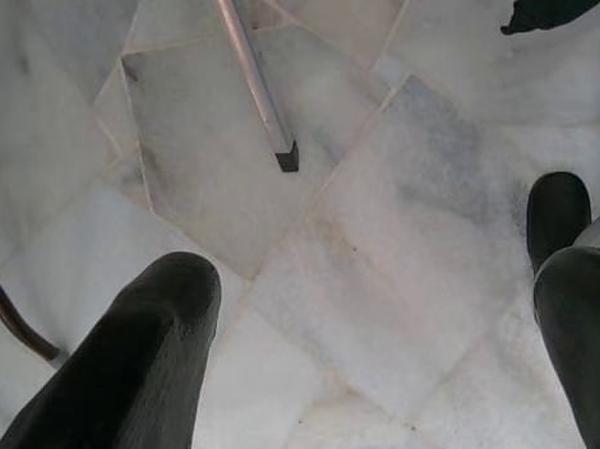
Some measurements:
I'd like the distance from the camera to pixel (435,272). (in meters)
0.601
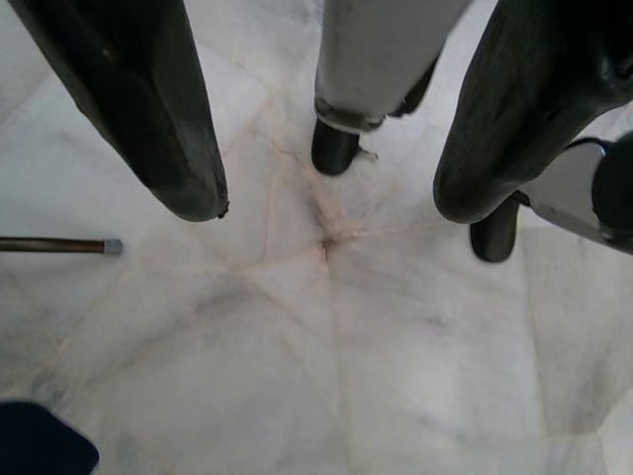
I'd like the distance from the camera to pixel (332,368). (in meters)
0.595
